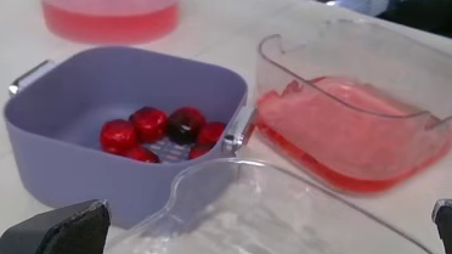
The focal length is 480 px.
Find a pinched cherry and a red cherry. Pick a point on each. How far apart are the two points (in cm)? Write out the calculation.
Pinched cherry: at (186, 122), depth ~ 37.1 cm
Red cherry: at (148, 119), depth ~ 37.0 cm
Gap in the image plane ~ 2.9 cm
Depth gap = 37.1 - 37.0 = 0.1 cm
Total distance = sqrt(gap in the image plane**2 + depth gap**2) = sqrt(2.9**2 + 0.1**2) = 2.9 cm
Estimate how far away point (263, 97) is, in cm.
38.0
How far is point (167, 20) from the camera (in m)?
0.571
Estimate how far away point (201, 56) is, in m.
0.528
